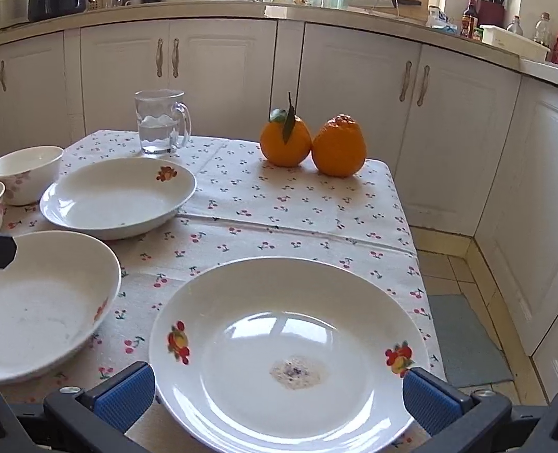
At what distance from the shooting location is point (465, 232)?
1391 millimetres

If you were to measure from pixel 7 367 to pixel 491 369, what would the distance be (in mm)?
1127

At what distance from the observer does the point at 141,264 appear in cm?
34.1

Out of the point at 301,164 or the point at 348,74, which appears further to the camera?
the point at 348,74

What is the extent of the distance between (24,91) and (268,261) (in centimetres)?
159.9

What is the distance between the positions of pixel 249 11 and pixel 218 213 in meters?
0.939

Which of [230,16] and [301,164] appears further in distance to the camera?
[230,16]

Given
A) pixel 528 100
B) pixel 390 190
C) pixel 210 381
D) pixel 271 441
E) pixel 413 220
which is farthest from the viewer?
pixel 413 220

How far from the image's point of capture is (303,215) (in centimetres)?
45.6

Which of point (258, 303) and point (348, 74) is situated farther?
point (348, 74)

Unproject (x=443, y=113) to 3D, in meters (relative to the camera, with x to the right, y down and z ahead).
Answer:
(0.549, -0.397, 1.190)

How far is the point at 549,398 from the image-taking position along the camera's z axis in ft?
2.309

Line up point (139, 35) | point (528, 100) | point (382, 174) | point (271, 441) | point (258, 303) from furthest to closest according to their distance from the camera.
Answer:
point (139, 35), point (528, 100), point (382, 174), point (258, 303), point (271, 441)

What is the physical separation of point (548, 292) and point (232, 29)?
1.219 m

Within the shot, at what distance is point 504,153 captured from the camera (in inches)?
46.85

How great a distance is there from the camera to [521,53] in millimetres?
1047

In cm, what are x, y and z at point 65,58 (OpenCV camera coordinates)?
(-81.6, -68.2, 124.0)

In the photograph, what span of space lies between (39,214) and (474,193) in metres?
1.359

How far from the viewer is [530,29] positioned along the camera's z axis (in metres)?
1.130

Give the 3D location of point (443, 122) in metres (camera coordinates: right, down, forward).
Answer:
(0.552, -0.369, 1.206)

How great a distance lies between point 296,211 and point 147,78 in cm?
107.9

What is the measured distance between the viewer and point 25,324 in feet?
0.818

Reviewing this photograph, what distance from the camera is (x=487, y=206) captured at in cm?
130.8
